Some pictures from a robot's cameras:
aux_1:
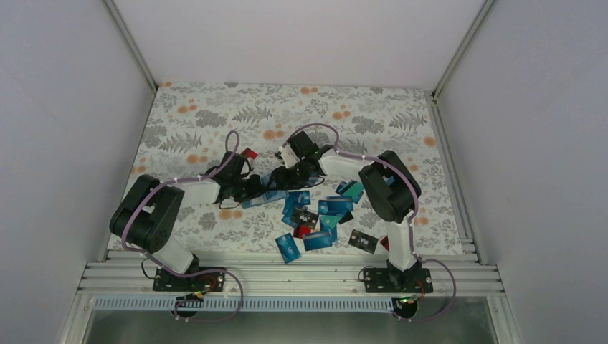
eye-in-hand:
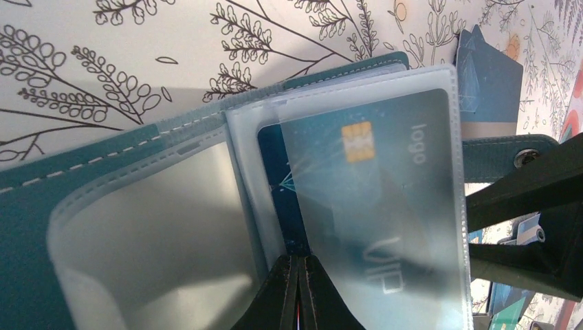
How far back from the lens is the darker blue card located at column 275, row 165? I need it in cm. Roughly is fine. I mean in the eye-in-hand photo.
Approximately 8cm

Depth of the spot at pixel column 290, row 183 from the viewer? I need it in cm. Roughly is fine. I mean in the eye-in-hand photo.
Approximately 9cm

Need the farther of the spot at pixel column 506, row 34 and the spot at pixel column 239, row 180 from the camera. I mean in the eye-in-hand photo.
The spot at pixel column 506, row 34

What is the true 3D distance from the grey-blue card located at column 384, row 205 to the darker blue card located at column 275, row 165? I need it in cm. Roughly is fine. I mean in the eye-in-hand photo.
Approximately 4cm

